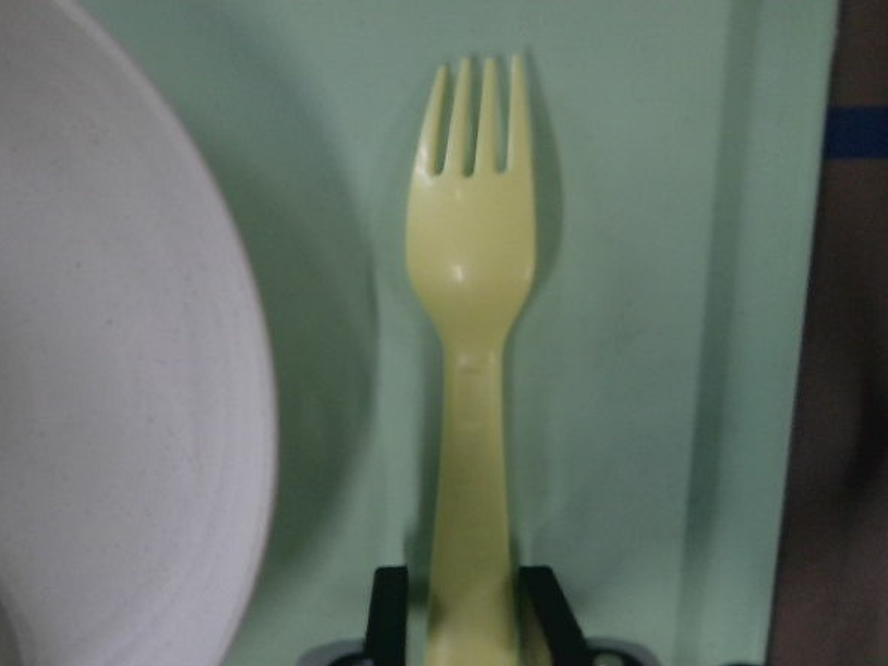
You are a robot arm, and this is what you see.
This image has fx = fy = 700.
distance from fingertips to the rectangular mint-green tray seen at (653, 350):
7.3 centimetres.
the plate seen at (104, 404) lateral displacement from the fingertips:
Left: 8.2 centimetres.
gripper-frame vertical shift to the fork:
Up: 8.8 centimetres.
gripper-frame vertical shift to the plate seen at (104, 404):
Up: 4.8 centimetres.
